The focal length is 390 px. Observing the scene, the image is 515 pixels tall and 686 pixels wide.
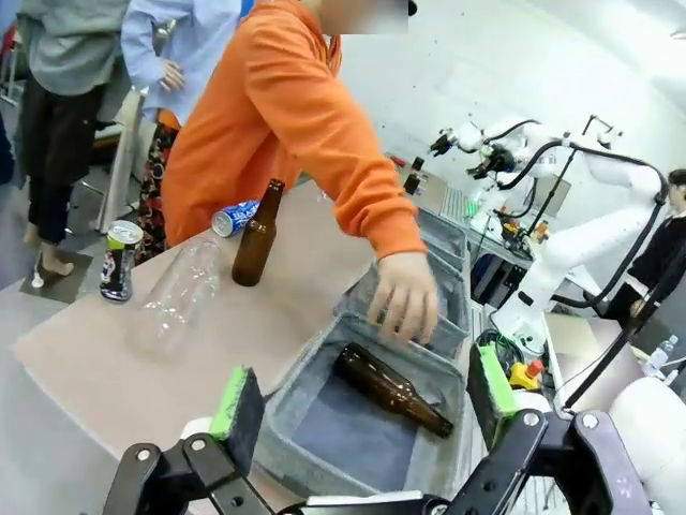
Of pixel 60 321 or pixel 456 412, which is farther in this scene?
pixel 456 412

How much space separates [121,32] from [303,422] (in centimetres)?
119.1

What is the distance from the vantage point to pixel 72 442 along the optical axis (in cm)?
96.5

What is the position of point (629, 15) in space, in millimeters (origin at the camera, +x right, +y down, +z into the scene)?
(2223, -1928, 1948)

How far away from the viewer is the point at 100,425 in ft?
1.110

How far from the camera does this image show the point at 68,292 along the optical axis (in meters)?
1.464

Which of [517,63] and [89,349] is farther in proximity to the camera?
[517,63]

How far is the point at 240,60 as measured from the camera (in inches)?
25.20

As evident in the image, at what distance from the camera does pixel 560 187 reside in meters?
2.719

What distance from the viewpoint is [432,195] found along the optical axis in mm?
2546

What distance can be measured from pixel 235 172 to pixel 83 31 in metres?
0.824

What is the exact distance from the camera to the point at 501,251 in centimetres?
211.7

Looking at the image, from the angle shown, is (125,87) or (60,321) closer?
(60,321)

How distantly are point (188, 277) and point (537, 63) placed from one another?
11.814 feet

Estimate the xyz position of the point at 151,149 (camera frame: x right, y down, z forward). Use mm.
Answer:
(-679, -403, 1220)

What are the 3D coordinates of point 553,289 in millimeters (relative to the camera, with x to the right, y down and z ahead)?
(635, 77, 1060)

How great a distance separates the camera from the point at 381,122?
363.2cm

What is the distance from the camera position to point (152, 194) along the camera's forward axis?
1.299 m

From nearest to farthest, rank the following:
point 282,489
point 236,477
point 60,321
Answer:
1. point 236,477
2. point 282,489
3. point 60,321

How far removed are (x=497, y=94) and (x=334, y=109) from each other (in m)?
3.230

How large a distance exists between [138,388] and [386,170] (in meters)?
0.456

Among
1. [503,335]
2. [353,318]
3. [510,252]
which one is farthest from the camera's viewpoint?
[510,252]

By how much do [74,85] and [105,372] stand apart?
3.810 ft
